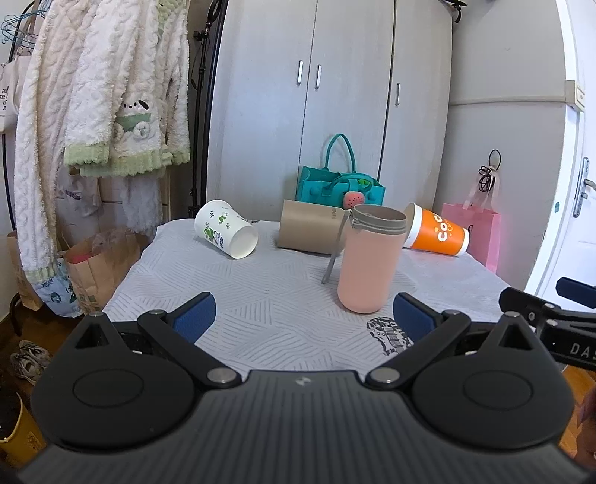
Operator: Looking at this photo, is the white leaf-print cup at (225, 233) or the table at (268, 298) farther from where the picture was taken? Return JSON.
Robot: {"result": "white leaf-print cup"}
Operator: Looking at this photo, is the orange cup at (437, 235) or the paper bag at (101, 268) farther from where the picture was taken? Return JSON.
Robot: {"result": "paper bag"}
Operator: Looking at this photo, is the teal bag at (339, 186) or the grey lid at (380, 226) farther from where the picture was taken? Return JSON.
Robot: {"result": "teal bag"}
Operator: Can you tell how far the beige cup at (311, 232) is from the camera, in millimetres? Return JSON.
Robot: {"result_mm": 404}
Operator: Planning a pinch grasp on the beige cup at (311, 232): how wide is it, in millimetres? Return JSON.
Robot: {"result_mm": 87}
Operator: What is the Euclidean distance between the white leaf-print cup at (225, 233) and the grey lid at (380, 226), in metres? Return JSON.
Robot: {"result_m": 0.207}
